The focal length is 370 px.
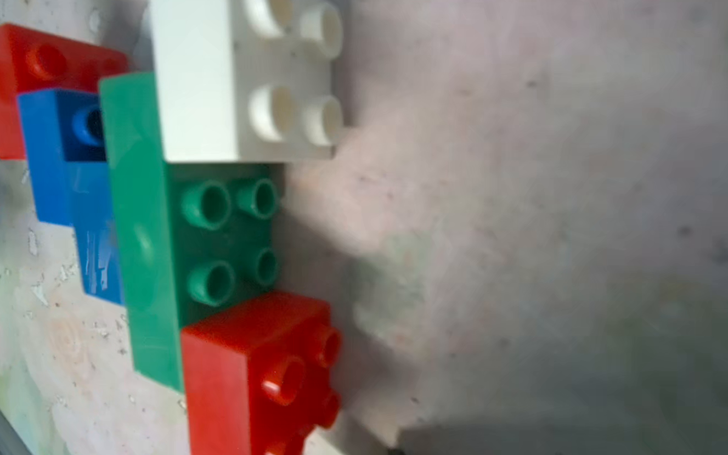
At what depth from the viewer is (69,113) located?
0.088 metres

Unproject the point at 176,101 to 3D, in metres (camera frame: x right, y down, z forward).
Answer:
(-0.035, -0.021, 0.067)

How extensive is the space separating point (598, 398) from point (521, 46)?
0.062 metres

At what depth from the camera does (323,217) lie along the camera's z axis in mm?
94

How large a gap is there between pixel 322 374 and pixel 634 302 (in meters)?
0.065

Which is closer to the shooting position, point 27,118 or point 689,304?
point 689,304

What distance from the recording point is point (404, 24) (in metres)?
0.080

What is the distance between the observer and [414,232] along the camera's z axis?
84 millimetres

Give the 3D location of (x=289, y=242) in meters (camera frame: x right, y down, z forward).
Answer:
(-0.021, 0.004, 0.099)

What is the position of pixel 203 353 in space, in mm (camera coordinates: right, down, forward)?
(-33, 24, 71)

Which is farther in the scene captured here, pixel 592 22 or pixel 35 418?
pixel 35 418

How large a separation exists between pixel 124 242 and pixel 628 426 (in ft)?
0.350

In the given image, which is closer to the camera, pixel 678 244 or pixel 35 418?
pixel 678 244

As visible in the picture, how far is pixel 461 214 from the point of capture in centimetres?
7.9

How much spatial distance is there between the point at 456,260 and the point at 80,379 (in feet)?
0.621

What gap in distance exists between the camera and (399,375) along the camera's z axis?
90mm

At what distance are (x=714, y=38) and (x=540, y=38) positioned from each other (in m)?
0.023

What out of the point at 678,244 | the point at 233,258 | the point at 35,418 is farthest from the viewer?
the point at 35,418

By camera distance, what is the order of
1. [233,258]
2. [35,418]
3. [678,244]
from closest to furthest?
[678,244] < [233,258] < [35,418]

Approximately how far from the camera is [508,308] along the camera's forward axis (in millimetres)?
77

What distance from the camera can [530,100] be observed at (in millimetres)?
72

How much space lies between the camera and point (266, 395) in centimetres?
7.1

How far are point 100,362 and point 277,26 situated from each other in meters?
0.164
